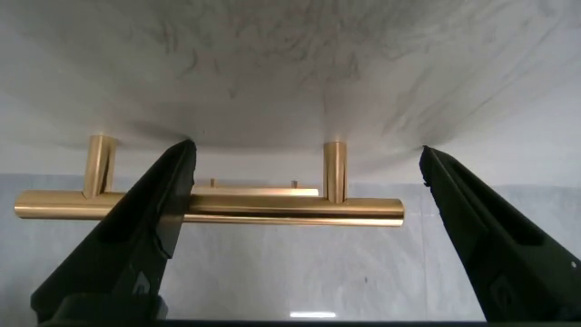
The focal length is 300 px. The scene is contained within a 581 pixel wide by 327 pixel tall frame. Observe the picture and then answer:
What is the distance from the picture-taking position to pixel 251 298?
19.56 inches

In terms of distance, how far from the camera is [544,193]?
0.55m

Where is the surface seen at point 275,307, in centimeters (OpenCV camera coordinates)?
(-2.2, 24.2, 49.5)

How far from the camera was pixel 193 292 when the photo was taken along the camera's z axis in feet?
1.63

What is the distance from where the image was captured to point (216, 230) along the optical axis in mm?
514

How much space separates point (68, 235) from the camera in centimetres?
51.3

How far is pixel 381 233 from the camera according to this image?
1.703ft

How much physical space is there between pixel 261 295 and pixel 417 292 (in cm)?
26.5

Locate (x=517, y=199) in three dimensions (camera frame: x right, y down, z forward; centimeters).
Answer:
(42.8, 6.7, 54.5)

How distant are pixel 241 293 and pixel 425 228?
342 mm

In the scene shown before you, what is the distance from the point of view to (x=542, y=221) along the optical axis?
0.54 meters

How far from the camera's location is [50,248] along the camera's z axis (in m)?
0.51

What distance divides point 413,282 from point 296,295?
20.3 cm

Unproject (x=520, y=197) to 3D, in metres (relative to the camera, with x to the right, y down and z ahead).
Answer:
(0.435, 0.064, 0.548)

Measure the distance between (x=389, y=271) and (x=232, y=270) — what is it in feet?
0.89

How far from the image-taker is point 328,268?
0.51m

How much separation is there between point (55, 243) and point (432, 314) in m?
0.66
